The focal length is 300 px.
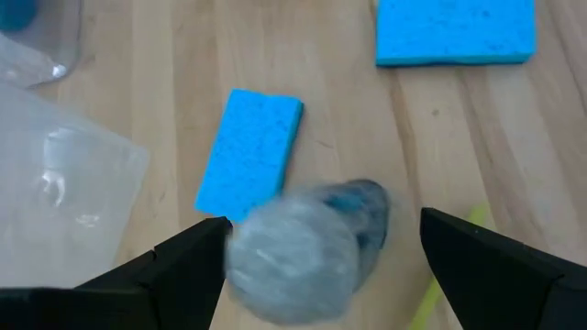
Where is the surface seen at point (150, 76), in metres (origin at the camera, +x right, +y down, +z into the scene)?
(-0.141, -0.090, 0.288)

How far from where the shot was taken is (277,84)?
25.4cm

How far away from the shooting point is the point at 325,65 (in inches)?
9.72

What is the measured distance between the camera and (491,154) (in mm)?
203

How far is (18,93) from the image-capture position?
1.077 feet

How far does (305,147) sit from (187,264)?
0.560 ft

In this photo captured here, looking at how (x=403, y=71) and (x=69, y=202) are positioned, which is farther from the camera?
(x=69, y=202)

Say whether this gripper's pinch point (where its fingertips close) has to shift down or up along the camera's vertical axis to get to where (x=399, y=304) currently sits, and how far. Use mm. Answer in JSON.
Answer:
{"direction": "down", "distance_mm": 72}

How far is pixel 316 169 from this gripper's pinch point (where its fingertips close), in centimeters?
12.2

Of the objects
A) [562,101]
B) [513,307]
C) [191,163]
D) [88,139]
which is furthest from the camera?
[88,139]

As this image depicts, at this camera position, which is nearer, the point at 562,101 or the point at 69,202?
the point at 562,101

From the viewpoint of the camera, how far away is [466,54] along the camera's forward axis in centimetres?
20.8

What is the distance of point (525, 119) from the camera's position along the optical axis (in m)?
0.202

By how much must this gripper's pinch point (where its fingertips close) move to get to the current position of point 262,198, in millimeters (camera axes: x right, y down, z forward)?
(-34, 3, 110)

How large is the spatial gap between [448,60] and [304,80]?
0.109m

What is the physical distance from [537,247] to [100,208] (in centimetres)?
34.2

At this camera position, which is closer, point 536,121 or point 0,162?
point 536,121

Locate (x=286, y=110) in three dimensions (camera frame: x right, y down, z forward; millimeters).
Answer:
(-7, -45, 230)

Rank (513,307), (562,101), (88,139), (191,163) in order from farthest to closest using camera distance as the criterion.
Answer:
(88,139)
(191,163)
(562,101)
(513,307)

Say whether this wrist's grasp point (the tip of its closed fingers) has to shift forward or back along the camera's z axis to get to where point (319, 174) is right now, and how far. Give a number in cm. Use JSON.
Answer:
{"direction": "forward", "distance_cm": 11.9}

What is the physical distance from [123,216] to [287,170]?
0.504ft

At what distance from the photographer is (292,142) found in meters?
0.231

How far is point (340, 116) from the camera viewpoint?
23.4 cm

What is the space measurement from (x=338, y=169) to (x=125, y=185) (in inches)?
7.59

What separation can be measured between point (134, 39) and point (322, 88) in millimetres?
209

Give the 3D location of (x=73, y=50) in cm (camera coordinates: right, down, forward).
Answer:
(-24.3, -12.9, 32.2)

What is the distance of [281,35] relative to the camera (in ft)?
0.863
